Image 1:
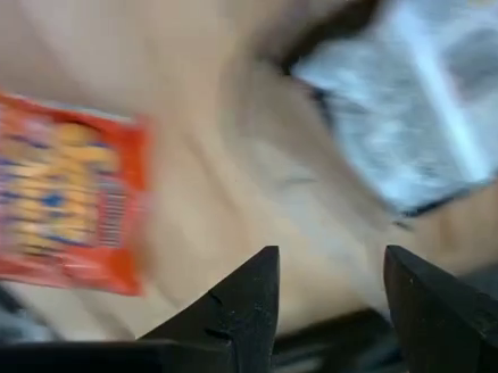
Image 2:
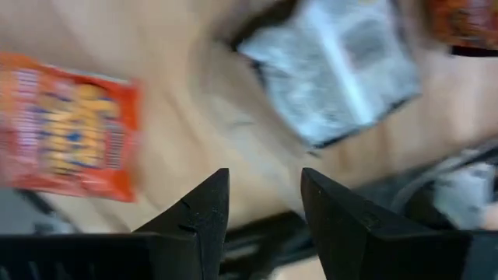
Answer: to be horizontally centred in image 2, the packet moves right.
